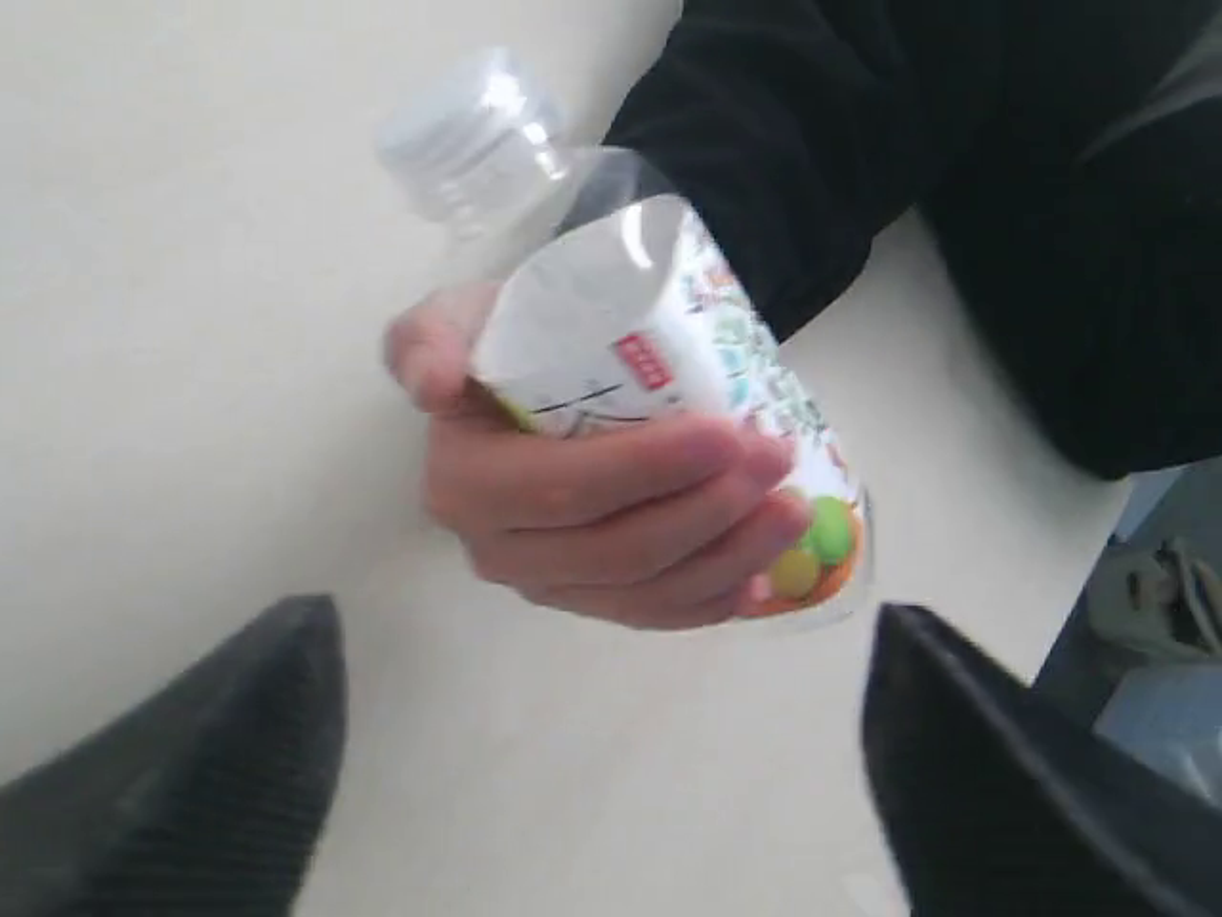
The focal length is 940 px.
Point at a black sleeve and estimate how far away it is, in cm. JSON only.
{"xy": [804, 119], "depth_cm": 41.4}
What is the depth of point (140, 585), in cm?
31.1
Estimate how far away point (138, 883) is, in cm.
6.9
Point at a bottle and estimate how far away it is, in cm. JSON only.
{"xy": [621, 323], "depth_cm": 18.7}
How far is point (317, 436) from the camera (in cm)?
35.5
